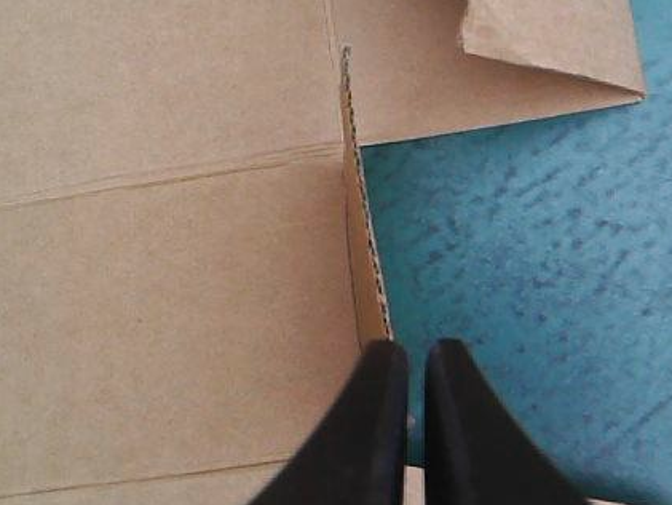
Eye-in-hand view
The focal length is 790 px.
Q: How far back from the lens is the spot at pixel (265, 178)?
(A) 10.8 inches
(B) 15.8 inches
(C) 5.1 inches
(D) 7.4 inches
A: (A)
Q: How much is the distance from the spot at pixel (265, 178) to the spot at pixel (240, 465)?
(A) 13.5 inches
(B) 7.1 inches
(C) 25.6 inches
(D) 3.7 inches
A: (D)
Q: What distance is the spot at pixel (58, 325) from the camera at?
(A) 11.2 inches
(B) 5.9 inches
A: (A)
